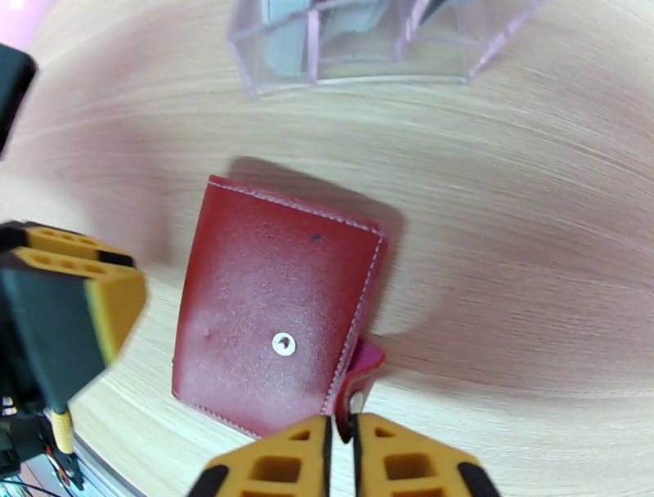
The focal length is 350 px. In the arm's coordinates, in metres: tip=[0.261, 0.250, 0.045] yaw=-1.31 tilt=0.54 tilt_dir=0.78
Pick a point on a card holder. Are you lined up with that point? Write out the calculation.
Card holder: at (271, 352)
Spot straight below the gripper: (347, 424)
Gap right in the image: about -0.037 m
Gap up in the image: about 0.013 m
Image right, in the arm's axes = (cos(yaw), sin(yaw)) = (cos(-1.31), sin(-1.31)) = (0.258, -0.966)
Image up, in the arm's axes = (-sin(yaw), cos(yaw)) = (0.966, 0.258)
Move = gap right * image right + gap up * image up = -0.037 * (0.258, -0.966) + 0.013 * (0.966, 0.258) = (0.003, 0.039) m
Goal = tip + move = (0.261, 0.250) + (0.003, 0.039) = (0.264, 0.289) m
Distance to move = sqrt(0.003^2 + 0.039^2) = 0.039 m
Lined up (within 0.02 m)? 0.039 >= 0.02, so no
